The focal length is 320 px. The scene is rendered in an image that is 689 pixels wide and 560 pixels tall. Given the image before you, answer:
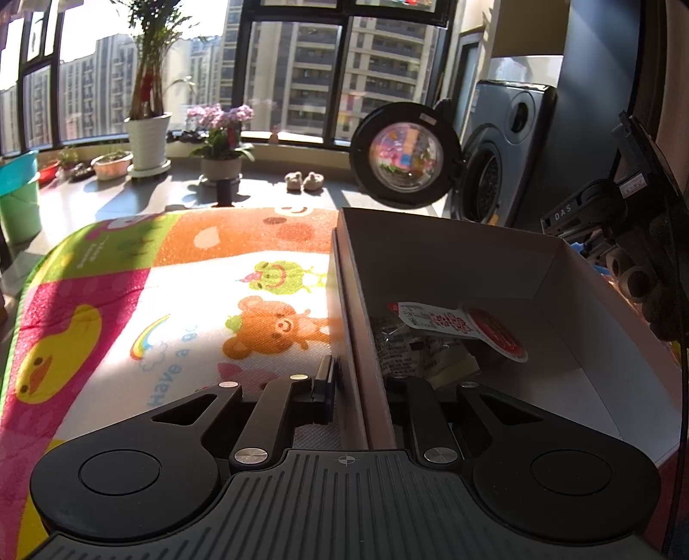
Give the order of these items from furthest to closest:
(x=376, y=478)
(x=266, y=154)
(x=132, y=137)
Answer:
(x=266, y=154) > (x=132, y=137) > (x=376, y=478)

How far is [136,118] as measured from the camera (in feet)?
4.996

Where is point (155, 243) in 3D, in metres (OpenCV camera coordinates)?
(-0.206, -0.047, 0.306)

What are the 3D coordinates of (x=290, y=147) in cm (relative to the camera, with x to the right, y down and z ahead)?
(-36.2, -94.7, 202.3)

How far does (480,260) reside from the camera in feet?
0.750

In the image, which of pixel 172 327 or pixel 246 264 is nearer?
pixel 172 327

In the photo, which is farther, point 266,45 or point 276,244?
point 266,45

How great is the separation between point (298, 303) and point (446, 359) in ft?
0.357

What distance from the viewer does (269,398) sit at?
85 millimetres

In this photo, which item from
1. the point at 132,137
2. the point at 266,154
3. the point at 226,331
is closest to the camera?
the point at 226,331

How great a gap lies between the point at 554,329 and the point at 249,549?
0.276m

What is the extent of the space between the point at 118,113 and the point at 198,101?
33.33 inches

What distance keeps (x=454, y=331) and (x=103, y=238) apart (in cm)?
40.8

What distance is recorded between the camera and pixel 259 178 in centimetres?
195.7

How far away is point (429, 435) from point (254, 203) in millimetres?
1728

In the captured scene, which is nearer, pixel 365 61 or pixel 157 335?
pixel 157 335

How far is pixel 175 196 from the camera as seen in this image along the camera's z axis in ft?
5.341

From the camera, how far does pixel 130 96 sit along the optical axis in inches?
72.06

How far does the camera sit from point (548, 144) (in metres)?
0.710

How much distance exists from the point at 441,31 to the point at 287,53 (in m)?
1.048

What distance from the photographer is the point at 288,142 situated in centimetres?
208.5

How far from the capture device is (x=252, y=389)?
16.5 centimetres

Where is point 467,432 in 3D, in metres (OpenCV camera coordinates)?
(0.033, 0.039, 0.076)
